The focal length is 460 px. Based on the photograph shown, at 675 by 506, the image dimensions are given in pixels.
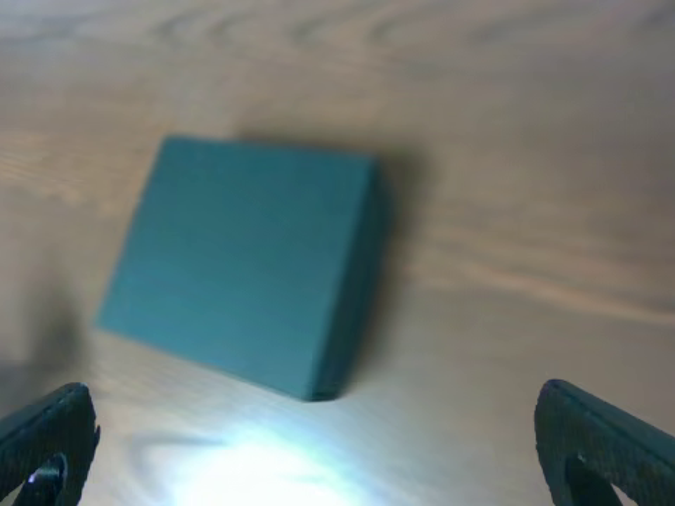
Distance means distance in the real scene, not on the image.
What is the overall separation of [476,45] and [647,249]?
24.2 centimetres

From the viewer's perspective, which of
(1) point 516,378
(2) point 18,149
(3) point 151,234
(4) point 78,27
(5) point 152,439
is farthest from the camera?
(4) point 78,27

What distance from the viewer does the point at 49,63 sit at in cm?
63.7

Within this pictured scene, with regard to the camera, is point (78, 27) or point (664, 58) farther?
point (78, 27)

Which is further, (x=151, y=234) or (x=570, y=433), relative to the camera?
(x=151, y=234)

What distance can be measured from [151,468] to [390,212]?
1.052 ft

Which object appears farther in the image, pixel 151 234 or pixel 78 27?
pixel 78 27

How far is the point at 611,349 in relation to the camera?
0.343 meters

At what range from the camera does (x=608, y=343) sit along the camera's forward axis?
0.344 m

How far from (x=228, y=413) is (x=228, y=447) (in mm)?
28

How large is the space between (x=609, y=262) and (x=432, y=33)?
28.0cm

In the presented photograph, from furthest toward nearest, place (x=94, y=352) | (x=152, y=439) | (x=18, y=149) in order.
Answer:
(x=18, y=149) > (x=94, y=352) > (x=152, y=439)

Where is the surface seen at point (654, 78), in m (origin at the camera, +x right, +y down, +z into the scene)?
(0.265, -0.147, 0.395)

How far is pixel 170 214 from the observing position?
15.07 inches

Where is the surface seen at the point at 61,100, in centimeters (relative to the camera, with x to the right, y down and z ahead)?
(-38.3, -21.2, 60.3)

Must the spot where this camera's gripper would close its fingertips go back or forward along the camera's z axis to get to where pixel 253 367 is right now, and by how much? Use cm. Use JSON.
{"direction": "forward", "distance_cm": 22.7}

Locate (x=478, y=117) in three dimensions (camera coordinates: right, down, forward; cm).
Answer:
(12.9, -12.5, 42.7)

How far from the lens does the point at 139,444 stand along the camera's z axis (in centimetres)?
41.7

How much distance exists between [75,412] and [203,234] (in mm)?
291

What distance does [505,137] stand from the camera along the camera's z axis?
0.414 m

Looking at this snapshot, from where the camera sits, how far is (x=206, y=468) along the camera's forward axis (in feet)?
1.292

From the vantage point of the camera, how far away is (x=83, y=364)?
461 millimetres

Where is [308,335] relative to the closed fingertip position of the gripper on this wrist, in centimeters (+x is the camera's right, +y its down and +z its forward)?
(-1.4, 2.3, 22.4)

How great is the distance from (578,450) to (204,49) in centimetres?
59.1

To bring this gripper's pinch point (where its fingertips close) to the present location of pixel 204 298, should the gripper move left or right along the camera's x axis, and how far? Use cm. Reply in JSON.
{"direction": "left", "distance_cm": 9.7}

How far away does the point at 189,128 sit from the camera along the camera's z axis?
52.0cm

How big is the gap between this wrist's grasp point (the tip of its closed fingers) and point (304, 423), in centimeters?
31.0
